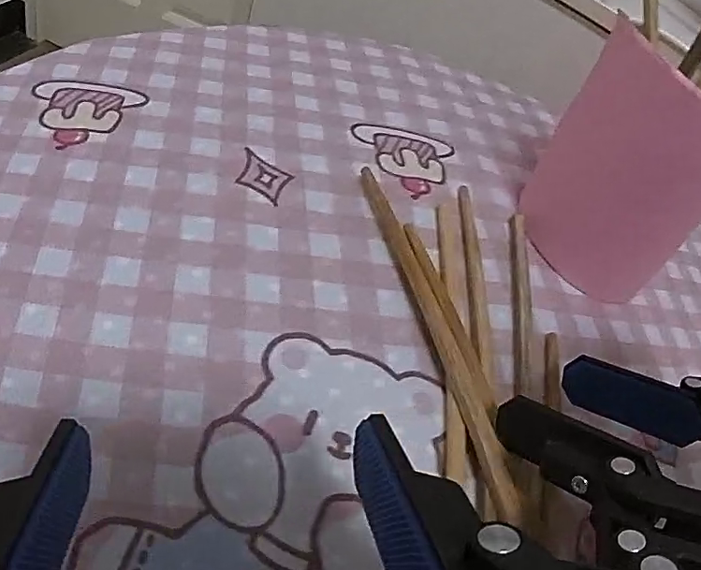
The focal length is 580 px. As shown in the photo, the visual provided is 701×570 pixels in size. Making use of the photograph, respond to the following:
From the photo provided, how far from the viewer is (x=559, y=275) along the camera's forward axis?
0.847 feet

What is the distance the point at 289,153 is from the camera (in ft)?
0.814

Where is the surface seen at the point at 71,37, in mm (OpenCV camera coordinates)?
(-745, -700, 1372)

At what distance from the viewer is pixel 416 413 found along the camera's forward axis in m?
0.186

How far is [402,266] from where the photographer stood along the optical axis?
8.79 inches

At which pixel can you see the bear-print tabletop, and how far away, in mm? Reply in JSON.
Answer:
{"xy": [51, 267], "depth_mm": 173}

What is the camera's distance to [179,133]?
9.26 inches

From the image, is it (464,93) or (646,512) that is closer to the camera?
(646,512)

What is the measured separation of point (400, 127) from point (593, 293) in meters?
0.126

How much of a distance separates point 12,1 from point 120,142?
156.3 centimetres

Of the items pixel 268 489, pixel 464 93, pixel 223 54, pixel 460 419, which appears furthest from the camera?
pixel 464 93

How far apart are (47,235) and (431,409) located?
0.144 m

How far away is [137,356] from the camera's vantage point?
165 mm

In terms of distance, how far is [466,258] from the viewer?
241 millimetres

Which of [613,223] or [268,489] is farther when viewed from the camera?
[613,223]

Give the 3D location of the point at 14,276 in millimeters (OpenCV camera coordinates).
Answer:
(-108, -3, 165)

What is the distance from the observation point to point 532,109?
0.360 metres

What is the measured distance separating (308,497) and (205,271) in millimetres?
84
